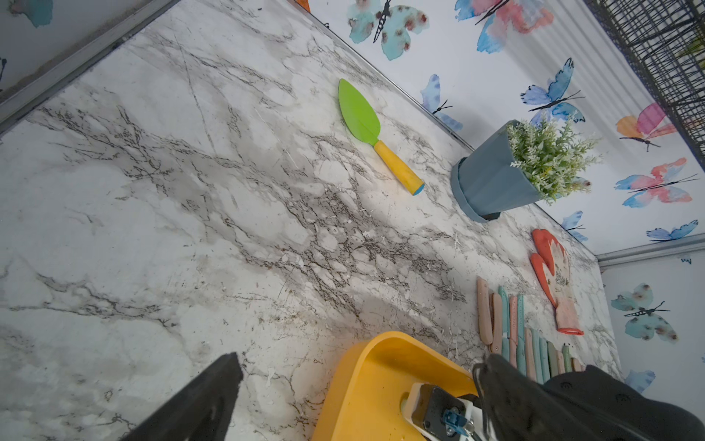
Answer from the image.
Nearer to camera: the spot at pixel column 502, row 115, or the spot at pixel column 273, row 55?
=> the spot at pixel column 273, row 55
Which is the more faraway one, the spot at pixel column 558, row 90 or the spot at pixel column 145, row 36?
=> the spot at pixel column 558, row 90
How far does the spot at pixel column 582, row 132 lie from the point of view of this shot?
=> 51.2 cm
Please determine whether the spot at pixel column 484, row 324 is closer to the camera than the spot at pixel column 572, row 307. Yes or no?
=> yes
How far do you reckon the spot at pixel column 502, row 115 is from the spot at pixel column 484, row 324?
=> 40.3 cm
